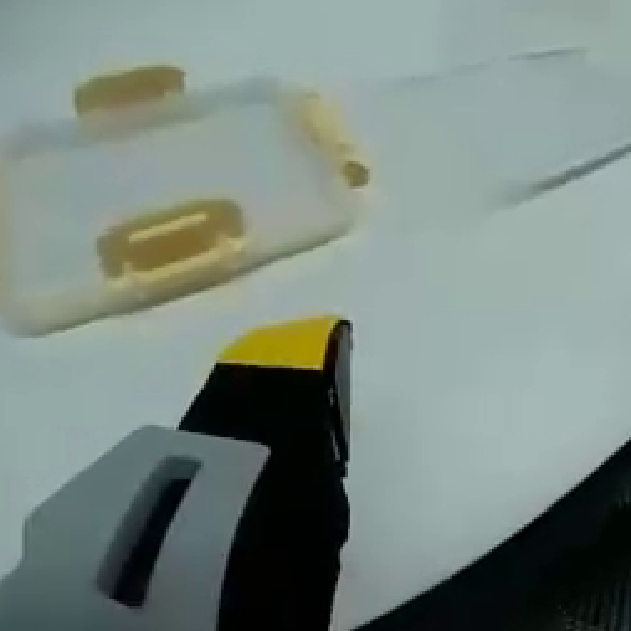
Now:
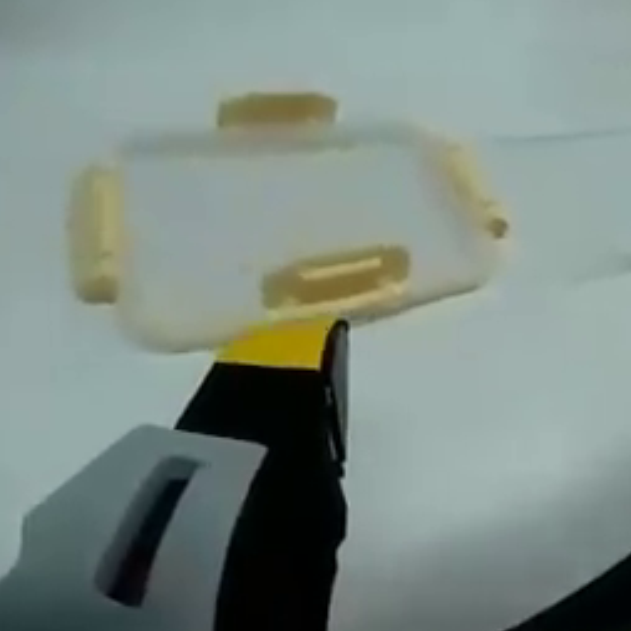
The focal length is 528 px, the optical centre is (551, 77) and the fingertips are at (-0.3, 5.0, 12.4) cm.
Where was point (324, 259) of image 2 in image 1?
[146, 220]
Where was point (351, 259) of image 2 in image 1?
[172, 217]
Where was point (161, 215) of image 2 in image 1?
[33, 207]
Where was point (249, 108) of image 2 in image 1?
[100, 90]
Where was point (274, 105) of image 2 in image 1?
[122, 84]
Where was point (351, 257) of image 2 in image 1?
[172, 214]
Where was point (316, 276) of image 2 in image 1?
[141, 238]
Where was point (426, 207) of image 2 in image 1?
[285, 161]
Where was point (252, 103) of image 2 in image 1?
[100, 85]
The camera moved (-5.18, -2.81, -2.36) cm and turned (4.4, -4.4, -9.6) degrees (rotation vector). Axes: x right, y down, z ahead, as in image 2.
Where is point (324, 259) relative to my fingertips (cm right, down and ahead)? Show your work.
In image 1: (146, 220)
Lens distortion: too large to triangulate
Depth by eye ≈ 16.7 cm
Right of the camera ≈ -8.1 cm
Down from the camera ≈ 6.5 cm
Offset = (right, down, depth) − fingertips = (-8.1, 6.5, 16.7) − (-0.3, 5.0, 12.4) = (-7.8, 1.5, 4.3) cm
If I closed now, would that point be between the fingertips? no
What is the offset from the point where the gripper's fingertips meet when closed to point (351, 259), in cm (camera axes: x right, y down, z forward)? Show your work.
In image 1: (172, 217)
Lens distortion: too large to triangulate
Depth by eye ≈ 17.3 cm
Right of the camera ≈ -7.2 cm
Down from the camera ≈ 6.6 cm
Offset = (right, down, depth) − fingertips = (-7.2, 6.6, 17.3) − (-0.3, 5.0, 12.4) = (-6.9, 1.6, 4.9) cm
If I closed now, would that point be between the fingertips? no
